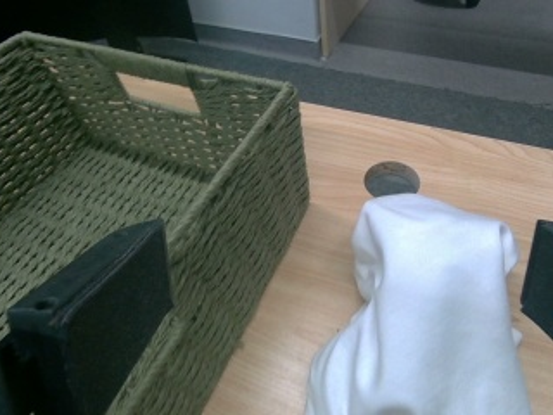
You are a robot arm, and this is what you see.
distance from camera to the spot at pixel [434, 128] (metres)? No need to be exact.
0.37

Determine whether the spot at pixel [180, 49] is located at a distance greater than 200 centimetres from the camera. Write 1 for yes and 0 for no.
0

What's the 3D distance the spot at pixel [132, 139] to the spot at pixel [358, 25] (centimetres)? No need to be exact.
158

